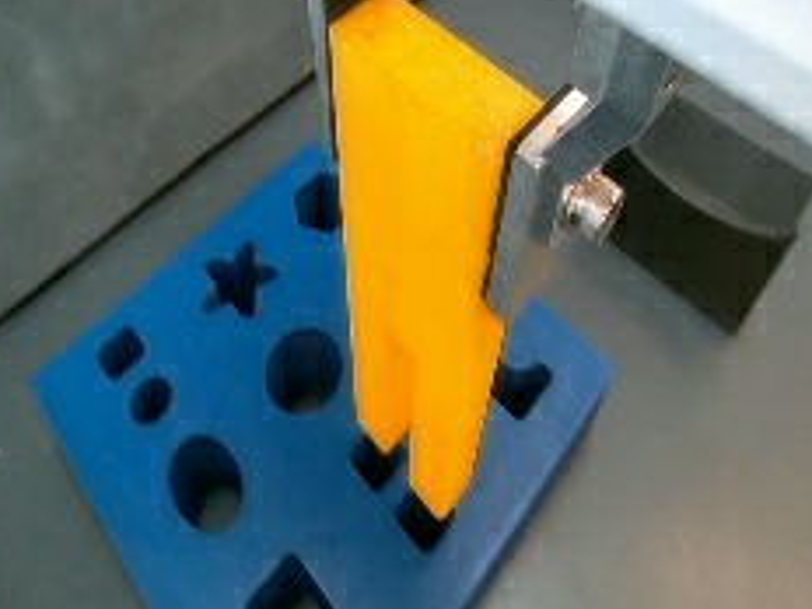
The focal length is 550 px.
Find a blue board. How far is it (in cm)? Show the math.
Pixel: (208, 425)
Opposite edges: (94, 325), (475, 593)
Size in pixels = sqrt((475 - 94)^2 + (593 - 325)^2) = 466 px
Physical size: about 23.5 cm
Distance from the camera = focal length * physical size / size in pixels = 550 * 23.5 / 466 = 27.7 cm
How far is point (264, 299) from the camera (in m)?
0.319
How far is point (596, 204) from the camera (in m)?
0.111
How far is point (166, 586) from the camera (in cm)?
24.5
